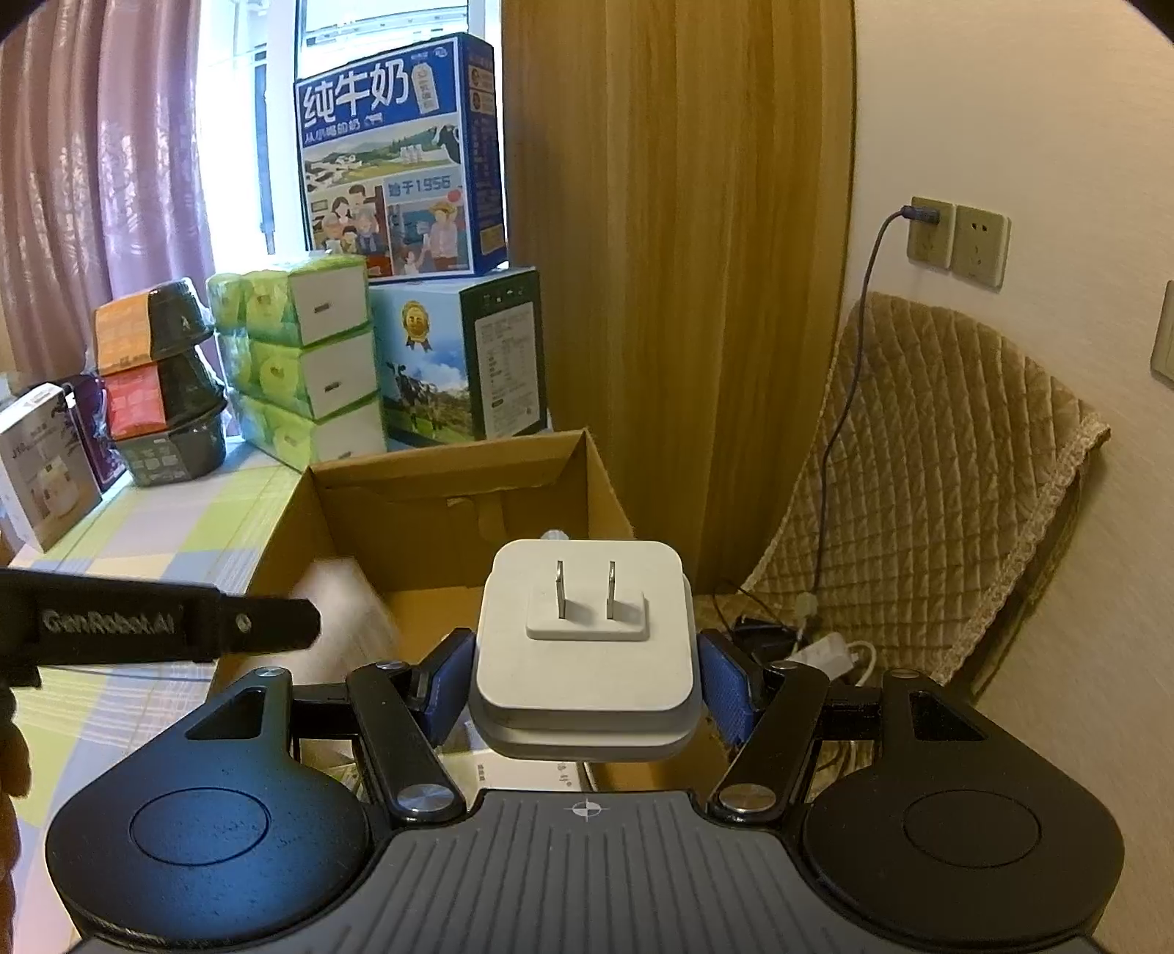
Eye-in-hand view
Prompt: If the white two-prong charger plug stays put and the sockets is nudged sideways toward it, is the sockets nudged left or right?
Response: Left.

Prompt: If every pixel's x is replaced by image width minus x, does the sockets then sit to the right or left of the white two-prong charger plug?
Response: Left.

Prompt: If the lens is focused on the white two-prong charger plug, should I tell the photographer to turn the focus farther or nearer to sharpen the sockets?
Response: Farther.

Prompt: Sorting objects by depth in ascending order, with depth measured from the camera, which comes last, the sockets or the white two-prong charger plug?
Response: The sockets.

